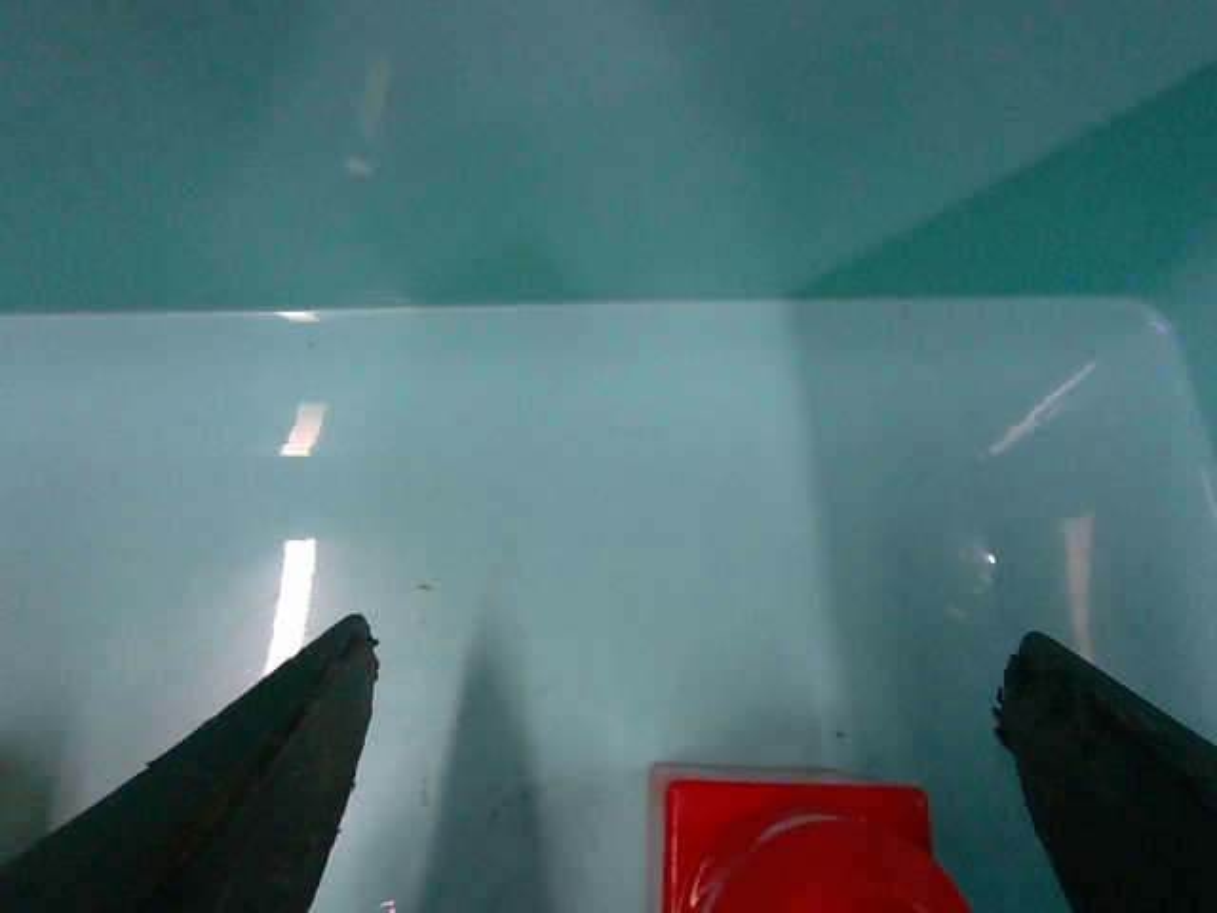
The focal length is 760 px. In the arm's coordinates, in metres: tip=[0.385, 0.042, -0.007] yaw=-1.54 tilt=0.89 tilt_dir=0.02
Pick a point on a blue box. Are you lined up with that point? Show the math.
Blue box: pixel (573, 478)
Going straight down, the gripper lands at: (673, 669)
Offset right in the image ≈ -0.017 m
Offset up in the image ≈ 0.033 m
Image right, in the arm's axes = (cos(yaw), sin(yaw)) = (cos(-1.54), sin(-1.54)) = (0.031, -1.000)
Image up, in the arm's axes = (-sin(yaw), cos(yaw)) = (1.000, 0.031)
Move = offset right * image right + offset up * image up = -0.017 * (0.031, -1.000) + 0.033 * (1.000, 0.031) = (0.032, 0.018) m
New position = tip + move = (0.385, 0.042) + (0.032, 0.018) = (0.417, 0.060) m
Distance to move = sqrt(0.032^2 + 0.018^2) = 0.037 m
Lined up (within 0.02 m)? 0.037 >= 0.02, so no
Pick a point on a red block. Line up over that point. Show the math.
Red block: pixel (799, 849)
Going straight down, the gripper lands at: (673, 669)
Offset right in the image ≈ 0.008 m
Offset up in the image ≈ -0.022 m
Image right, in the arm's axes = (cos(yaw), sin(yaw)) = (cos(-1.54), sin(-1.54)) = (0.031, -1.000)
Image up, in the arm's axes = (-sin(yaw), cos(yaw)) = (1.000, 0.031)
Move = offset right * image right + offset up * image up = 0.008 * (0.031, -1.000) + (-0.022) * (1.000, 0.031) = (-0.022, -0.009) m
New position = tip + move = (0.385, 0.042) + (-0.022, -0.009) = (0.363, 0.033) m
Distance to move = sqrt((-0.022)^2 + (-0.009)^2) = 0.024 m
Lined up already (within 0.02 m)? 0.024 >= 0.02, so no
